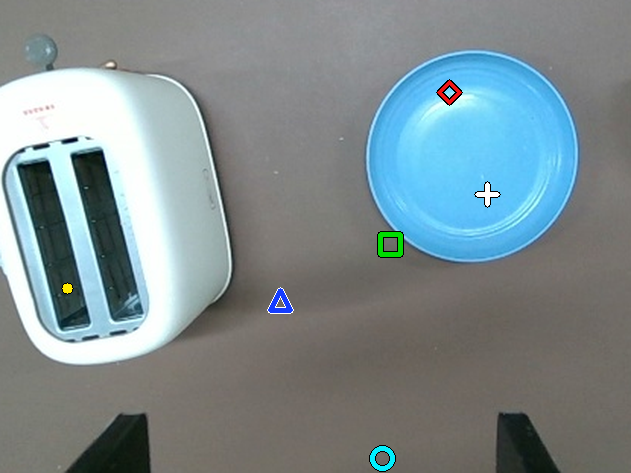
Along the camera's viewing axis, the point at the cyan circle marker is 63.5 cm out.
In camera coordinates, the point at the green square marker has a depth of 59.0 cm.
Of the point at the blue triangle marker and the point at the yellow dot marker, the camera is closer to the point at the yellow dot marker.
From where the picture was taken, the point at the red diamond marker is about 54.7 cm away.
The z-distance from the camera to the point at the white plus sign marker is 56.2 cm.
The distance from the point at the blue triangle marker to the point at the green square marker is 12.6 cm.
